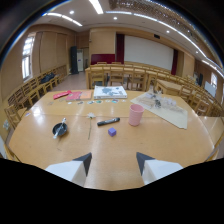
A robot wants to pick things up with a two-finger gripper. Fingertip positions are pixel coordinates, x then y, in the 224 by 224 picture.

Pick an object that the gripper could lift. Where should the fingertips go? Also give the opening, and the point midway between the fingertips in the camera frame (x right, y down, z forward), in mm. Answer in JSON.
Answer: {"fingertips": [[108, 137], [117, 130]], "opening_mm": 68, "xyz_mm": [5, 105, 423]}

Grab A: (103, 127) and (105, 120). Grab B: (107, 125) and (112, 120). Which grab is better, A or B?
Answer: A

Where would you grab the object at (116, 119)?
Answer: [[105, 119], [113, 125]]

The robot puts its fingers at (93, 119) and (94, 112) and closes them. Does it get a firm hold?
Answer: Yes

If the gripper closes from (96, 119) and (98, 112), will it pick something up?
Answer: No

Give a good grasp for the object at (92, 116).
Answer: [[89, 120], [95, 113]]

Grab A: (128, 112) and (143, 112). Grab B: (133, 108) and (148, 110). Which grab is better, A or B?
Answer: A

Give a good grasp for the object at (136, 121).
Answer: [[128, 110], [144, 114]]

